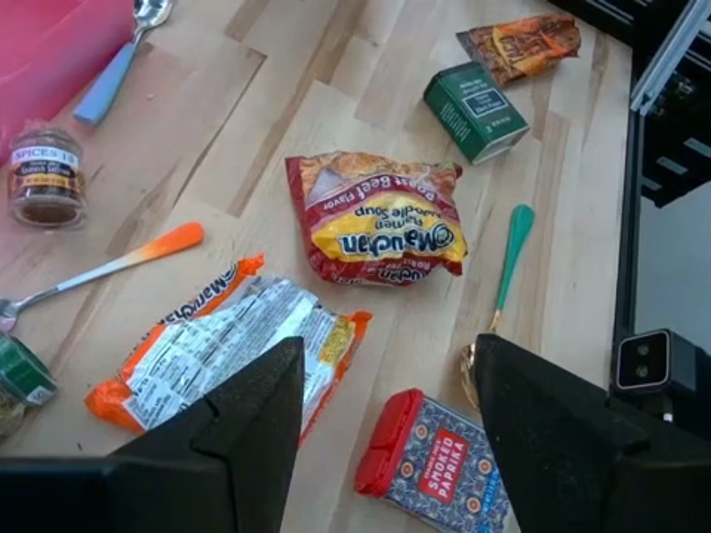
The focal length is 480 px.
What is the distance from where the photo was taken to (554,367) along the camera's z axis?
8.7cm

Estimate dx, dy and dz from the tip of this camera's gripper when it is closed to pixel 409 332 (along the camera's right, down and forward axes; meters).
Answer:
(0.031, 0.028, 0.241)

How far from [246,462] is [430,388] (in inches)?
11.36

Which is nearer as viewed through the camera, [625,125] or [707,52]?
[625,125]

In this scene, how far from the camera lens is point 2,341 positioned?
9.26 inches

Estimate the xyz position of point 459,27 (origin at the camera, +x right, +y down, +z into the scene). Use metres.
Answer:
(0.109, -0.250, 0.504)

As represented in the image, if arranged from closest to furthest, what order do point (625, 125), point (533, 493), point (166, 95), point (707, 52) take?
point (533, 493), point (166, 95), point (625, 125), point (707, 52)

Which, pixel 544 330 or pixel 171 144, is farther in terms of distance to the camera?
pixel 544 330

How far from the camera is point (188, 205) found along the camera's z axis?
33.8 centimetres

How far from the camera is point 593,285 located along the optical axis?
0.42 m

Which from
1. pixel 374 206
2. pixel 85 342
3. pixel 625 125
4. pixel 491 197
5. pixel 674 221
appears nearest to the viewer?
pixel 85 342

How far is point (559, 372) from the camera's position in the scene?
3.32 inches

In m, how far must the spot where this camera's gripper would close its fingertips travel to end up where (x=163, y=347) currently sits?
0.19

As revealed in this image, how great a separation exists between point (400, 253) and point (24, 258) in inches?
9.38

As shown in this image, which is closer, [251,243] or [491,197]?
[251,243]

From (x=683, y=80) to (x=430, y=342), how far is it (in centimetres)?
52.2

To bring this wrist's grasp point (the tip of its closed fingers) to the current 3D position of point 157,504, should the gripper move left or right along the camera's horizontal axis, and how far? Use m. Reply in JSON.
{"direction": "left", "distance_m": 0.025}

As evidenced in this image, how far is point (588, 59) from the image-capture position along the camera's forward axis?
552 mm

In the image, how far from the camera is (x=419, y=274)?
0.34 metres

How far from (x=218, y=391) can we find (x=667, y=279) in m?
1.83

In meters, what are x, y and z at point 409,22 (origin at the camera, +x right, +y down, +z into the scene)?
(0.054, -0.244, 0.482)

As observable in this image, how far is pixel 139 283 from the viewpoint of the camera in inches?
12.08

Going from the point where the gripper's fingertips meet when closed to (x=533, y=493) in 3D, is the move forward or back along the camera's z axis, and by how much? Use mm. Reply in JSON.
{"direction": "back", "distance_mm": 30}

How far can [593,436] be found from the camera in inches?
2.50

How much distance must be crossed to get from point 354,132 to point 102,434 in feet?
0.95

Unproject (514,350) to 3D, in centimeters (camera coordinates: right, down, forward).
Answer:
(3.1, 1.7, 9.5)

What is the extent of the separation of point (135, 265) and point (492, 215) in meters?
0.29
